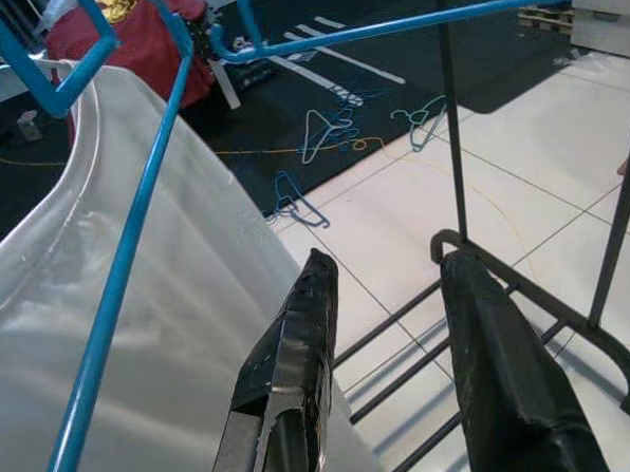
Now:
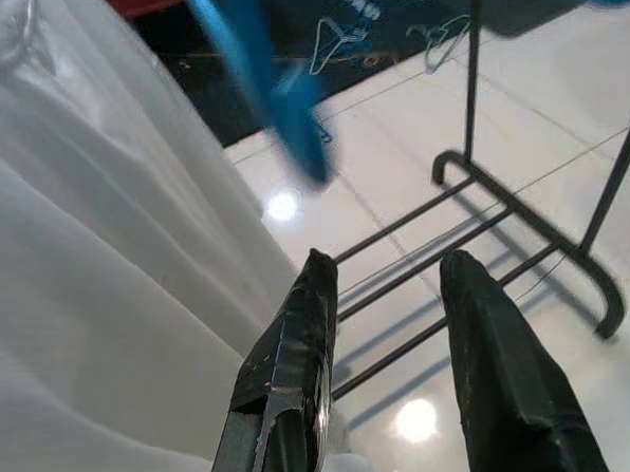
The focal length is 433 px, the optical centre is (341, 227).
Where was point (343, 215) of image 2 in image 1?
[347, 304]
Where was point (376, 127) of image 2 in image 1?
[371, 210]
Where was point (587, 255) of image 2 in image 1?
[598, 326]
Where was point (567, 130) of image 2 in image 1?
[556, 197]
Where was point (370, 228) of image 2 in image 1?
[377, 317]
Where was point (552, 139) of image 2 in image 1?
[543, 207]
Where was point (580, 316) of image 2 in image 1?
[603, 391]
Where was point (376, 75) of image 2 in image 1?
[366, 158]
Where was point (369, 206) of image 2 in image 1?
[373, 291]
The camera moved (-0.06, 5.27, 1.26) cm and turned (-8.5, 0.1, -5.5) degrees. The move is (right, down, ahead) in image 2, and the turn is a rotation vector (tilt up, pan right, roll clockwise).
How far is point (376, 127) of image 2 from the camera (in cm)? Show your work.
Same point in image 1: (371, 210)
Lens distortion: small
Corrected for the turn = (371, 210) rotated by (8.5, -0.1, 5.5) degrees = (375, 148)
Disparity in y = 148 − 127 = 21 px
Pixels from centre = 148 − 227 = -79 px
Depth = (focal length × move down − pixels from centre × move ahead) / disparity = (433 × 5.27 − (-79) × 1.26) / 21 = (2281.91 − (-99.54)) / 21 = 2381.45 / 21 = 113.4 cm
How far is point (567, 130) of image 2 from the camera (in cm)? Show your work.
Same point in image 1: (556, 197)
Lens distortion: small
Corrected for the turn = (556, 197) rotated by (8.5, -0.1, 5.5) degrees = (564, 153)
Disparity in y = 153 − 130 = 23 px
Pixels from centre = 153 − 227 = -74 px
Depth = (focal length × move down − pixels from centre × move ahead) / disparity = (433 × 5.27 − (-74) × 1.26) / 23 = (2281.91 − (-93.24)) / 23 = 2375.15 / 23 = 103.3 cm
